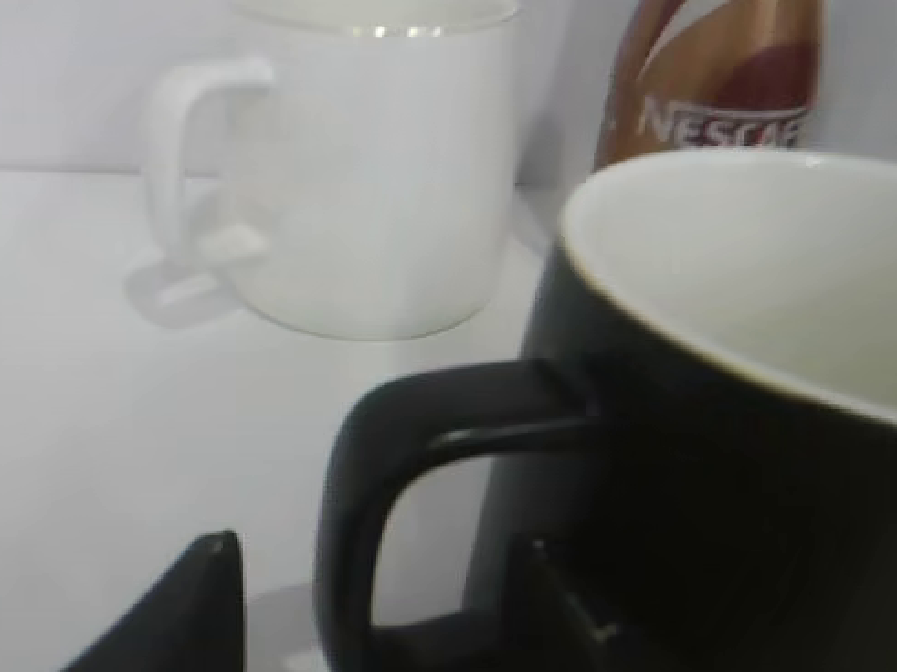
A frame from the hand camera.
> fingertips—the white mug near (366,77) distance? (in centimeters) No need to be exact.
~15 cm
